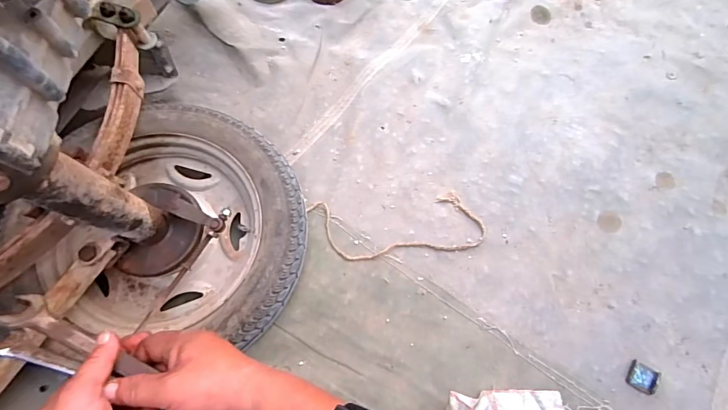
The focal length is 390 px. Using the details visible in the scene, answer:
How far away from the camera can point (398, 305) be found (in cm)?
65.0

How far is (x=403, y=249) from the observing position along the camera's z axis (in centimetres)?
68.5

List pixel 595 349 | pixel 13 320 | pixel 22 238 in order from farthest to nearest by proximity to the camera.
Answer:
pixel 595 349 > pixel 22 238 > pixel 13 320

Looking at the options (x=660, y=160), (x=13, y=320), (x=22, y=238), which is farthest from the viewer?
(x=660, y=160)

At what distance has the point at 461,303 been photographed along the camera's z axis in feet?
2.14

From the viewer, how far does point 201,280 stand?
2.105ft

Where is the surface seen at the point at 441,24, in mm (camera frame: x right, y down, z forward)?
(189, -434, 933)

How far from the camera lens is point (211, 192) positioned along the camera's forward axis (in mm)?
680

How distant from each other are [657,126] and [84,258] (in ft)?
3.47

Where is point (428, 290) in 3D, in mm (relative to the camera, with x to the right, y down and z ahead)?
(111, 147, 661)

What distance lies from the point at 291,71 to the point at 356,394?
0.64 metres

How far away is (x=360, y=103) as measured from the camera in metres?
0.81

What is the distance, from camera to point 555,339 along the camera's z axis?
0.61 meters

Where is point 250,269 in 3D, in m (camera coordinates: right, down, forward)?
(-0.170, 0.098, 0.604)

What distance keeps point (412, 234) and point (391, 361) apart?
213 mm

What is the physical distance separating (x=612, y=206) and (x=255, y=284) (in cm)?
66.2

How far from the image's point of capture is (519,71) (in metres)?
0.87

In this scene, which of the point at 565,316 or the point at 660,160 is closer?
the point at 565,316

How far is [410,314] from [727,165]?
0.66 m

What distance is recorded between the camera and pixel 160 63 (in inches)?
29.04

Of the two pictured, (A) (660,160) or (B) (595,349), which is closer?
(B) (595,349)

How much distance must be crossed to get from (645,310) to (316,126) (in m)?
0.69

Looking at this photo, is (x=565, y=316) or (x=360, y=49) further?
(x=360, y=49)
